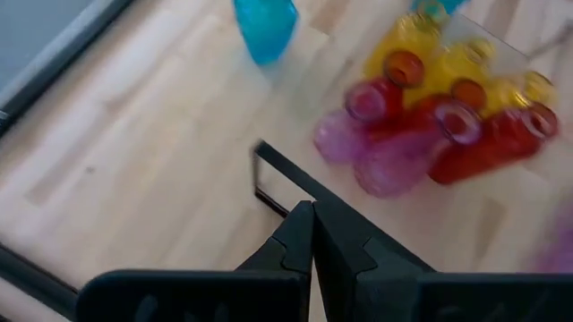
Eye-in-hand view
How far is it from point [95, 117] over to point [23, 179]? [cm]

about 10.8 centimetres

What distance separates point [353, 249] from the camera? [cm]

about 6.8 centimetres

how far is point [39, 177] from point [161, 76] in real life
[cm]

about 19.6 centimetres

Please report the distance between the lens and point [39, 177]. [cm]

about 35.0 centimetres

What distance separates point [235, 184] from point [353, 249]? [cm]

about 31.9 centimetres

